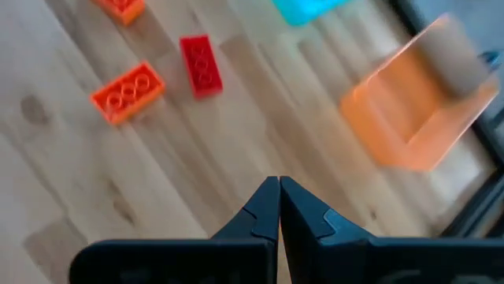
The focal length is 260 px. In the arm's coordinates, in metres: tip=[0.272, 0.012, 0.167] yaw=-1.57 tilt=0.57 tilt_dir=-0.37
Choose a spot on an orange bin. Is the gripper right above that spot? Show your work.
Orange bin: pixel (415, 105)
Going straight down, the gripper lands at: (230, 185)
Offset right in the image ≈ 0.273 m
Offset up in the image ≈ 0.117 m
Image right, in the arm's axes = (cos(yaw), sin(yaw)) = (cos(-1.57), sin(-1.57)) = (0.001, -1.000)
Image up, in the arm's axes = (-sin(yaw), cos(yaw)) = (1.000, 0.001)
Move = offset right × image right + offset up × image up = 0.273 × (0.001, -1.000) + 0.117 × (1.000, 0.001) = (0.117, -0.273) m
Target = tip + move = (0.272, 0.012) + (0.117, -0.273) = (0.389, -0.261) m
Length of the move = √(0.117² + (-0.273)²) = 0.297 m
Lined up (within 0.02 m)? 0.297 ≥ 0.02, so no
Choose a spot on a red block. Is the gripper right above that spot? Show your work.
Red block: pixel (201, 67)
Going straight down, the gripper lands at: (230, 185)
Offset right in the image ≈ -0.037 m
Offset up in the image ≈ 0.127 m
Image right, in the arm's axes = (cos(yaw), sin(yaw)) = (cos(-1.57), sin(-1.57)) = (0.001, -1.000)
Image up, in the arm's axes = (-sin(yaw), cos(yaw)) = (1.000, 0.001)
Move = offset right × image right + offset up × image up = -0.037 × (0.001, -1.000) + 0.127 × (1.000, 0.001) = (0.127, 0.037) m
Target = tip + move = (0.272, 0.012) + (0.127, 0.037) = (0.399, 0.049) m
Length of the move = √(0.127² + 0.037²) = 0.132 m
Lined up (within 0.02 m)? 0.132 ≥ 0.02, so no
